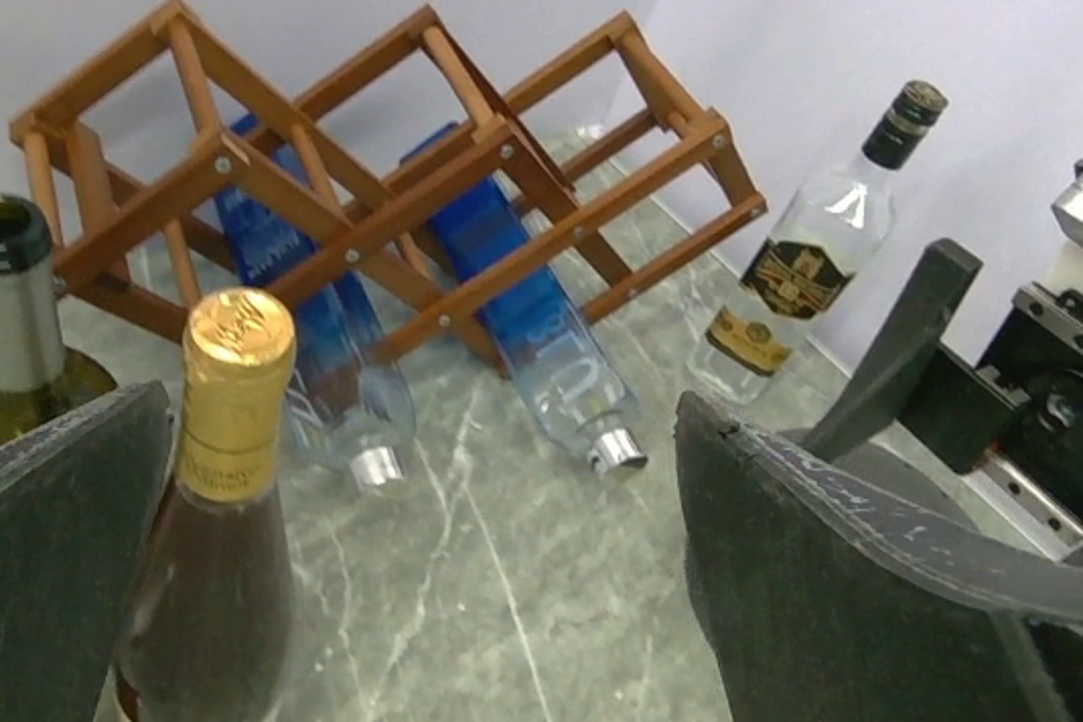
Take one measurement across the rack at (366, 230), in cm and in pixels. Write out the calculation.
True size ≈ 47.7 cm
Opposite edges: (27, 170), (763, 199)
Size in the image = sqrt((763 - 27)^2 + (199 - 170)^2) = 737 px
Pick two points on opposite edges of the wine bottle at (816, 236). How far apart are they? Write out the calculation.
True size ≈ 6.3 cm
Opposite edges: (783, 214), (860, 266)
Size in the image = sqrt((860 - 783)^2 + (266 - 214)^2) = 93 px
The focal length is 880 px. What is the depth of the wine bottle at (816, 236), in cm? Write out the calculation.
Distance from the camera = focal length * true size / size in the image = 880 * 6.3 / 93 = 59.6 cm
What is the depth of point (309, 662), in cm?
49.0
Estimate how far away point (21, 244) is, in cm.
26.7
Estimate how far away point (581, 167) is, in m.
0.708
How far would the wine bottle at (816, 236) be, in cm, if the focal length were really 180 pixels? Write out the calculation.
Distance from the camera = focal length * true size / size in the image = 180 * 6.3 / 93 = 12.2 cm
